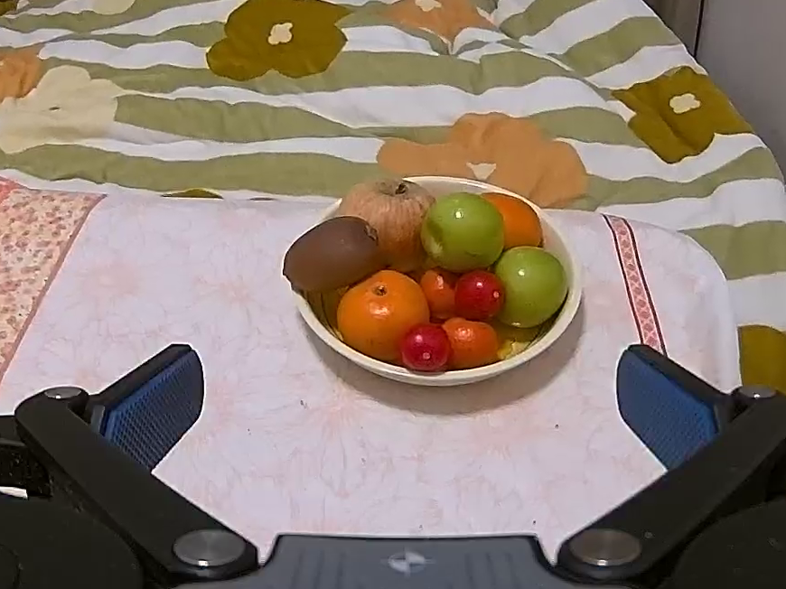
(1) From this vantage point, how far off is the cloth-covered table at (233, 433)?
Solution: 38.2 centimeters
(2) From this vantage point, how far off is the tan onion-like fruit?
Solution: 44.8 centimeters
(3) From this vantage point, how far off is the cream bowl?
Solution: 39.7 centimeters
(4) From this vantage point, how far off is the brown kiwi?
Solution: 41.4 centimeters
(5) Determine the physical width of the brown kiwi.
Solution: 4.4 centimeters
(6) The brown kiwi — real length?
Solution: 6.4 centimeters
